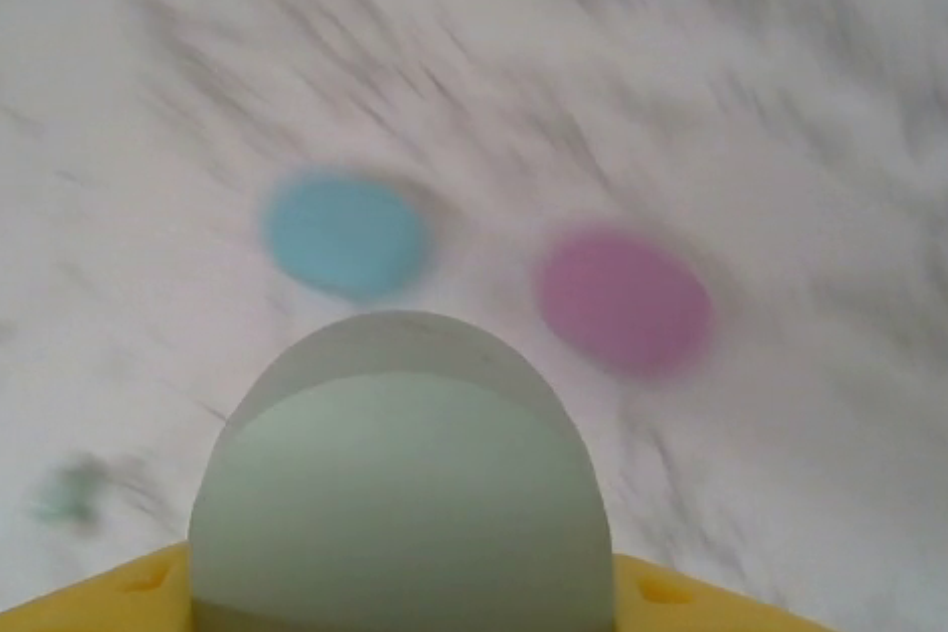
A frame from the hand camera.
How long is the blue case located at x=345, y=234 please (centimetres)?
6.1 centimeters
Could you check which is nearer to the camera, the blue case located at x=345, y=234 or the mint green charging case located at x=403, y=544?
the mint green charging case
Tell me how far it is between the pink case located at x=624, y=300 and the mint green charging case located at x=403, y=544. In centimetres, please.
20.6 centimeters
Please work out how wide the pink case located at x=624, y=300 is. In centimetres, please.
5.8 centimeters
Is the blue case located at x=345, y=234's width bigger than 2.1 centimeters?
yes
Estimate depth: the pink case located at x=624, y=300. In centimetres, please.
26.2 centimeters
